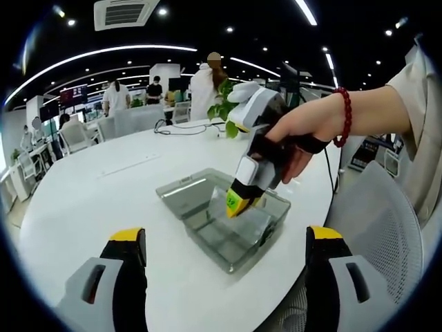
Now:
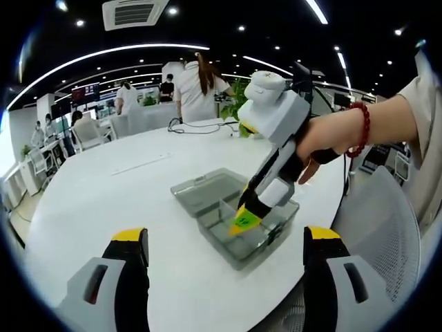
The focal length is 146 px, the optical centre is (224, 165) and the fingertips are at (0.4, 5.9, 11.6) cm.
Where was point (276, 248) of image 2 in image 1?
[268, 250]
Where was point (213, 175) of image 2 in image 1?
[199, 175]
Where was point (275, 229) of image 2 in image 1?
[266, 230]
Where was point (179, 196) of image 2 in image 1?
[165, 197]
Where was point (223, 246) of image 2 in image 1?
[212, 249]
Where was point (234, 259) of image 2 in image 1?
[225, 262]
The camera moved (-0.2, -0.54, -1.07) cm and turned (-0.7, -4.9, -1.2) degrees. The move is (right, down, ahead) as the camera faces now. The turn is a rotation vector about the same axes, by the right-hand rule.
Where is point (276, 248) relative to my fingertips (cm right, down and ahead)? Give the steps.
Match in image 1: (268, 250)
Lens distortion: too large to triangulate
Depth by eye ~ 21.0 cm
Right of the camera ~ 8.9 cm
Down from the camera ~ 14.3 cm
From the fingertips = (right, down, depth) - fingertips = (8.9, 14.3, 21.0) - (0.4, 5.9, 11.6) = (8.5, 8.4, 9.4) cm
If I closed now, would that point be between the fingertips? no
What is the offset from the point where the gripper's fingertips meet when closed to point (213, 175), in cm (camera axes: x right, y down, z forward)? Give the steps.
Match in image 1: (199, 175)
Lens distortion: small
Without the rotation = (199, 175) rotated by (0.7, 4.9, 1.2) degrees = (212, 173)
Parallax in y = 173 - 175 = -2 px, too small to triangulate
Depth by eye ~ 37.7 cm
Right of the camera ~ -3.0 cm
Down from the camera ~ 2.6 cm
From the fingertips = (right, down, depth) - fingertips = (-3.0, 2.6, 37.7) - (0.4, 5.9, 11.6) = (-3.4, -3.3, 26.1) cm
If I closed now, would that point be between the fingertips? no
